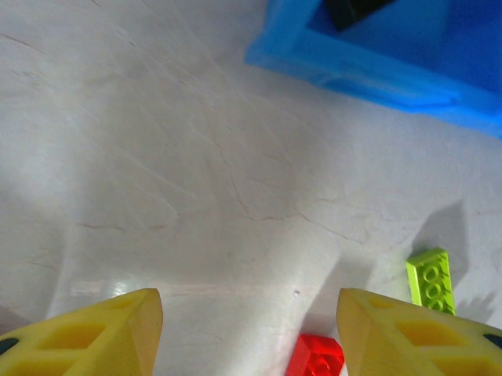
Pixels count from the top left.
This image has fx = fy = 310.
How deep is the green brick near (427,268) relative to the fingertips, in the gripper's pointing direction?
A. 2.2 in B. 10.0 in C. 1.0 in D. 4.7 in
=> D
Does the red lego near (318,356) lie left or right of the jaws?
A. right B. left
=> A
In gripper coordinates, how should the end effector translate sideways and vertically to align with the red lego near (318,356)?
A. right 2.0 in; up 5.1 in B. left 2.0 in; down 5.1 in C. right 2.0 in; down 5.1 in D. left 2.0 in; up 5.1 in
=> C
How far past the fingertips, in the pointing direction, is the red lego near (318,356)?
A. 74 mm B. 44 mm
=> A
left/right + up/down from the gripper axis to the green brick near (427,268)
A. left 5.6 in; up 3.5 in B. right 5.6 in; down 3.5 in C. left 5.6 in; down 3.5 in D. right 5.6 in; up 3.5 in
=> B
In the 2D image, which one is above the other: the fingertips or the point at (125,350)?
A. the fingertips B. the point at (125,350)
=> A
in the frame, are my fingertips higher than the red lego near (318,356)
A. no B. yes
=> B
